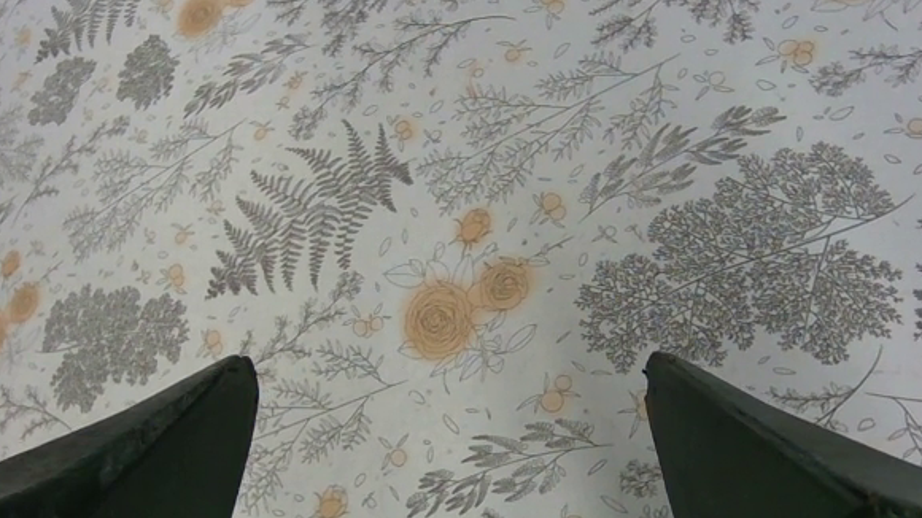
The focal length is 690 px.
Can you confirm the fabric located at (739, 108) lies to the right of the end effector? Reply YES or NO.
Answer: YES
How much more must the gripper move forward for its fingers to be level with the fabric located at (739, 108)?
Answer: roughly 21 centimeters
